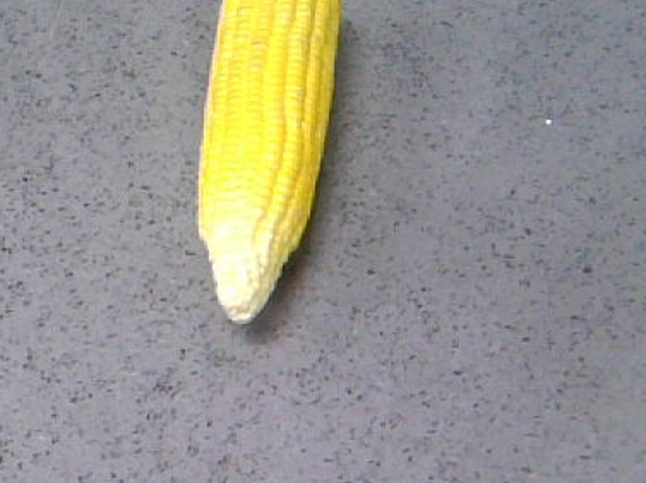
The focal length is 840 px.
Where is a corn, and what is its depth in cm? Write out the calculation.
Pixel: (269, 88)
Edge pixels: (204, 138), (322, 154)
Size in the image = sqrt((322 - 204)**2 + (154 - 138)**2) = 119 px
Actual size ~ 4.4 cm
Depth = focal length * actual size / size in the image = 840 * 4.4 / 119 = 31.1 cm
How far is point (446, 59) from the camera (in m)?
0.39
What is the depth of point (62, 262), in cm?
32.4
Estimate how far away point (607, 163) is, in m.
0.36
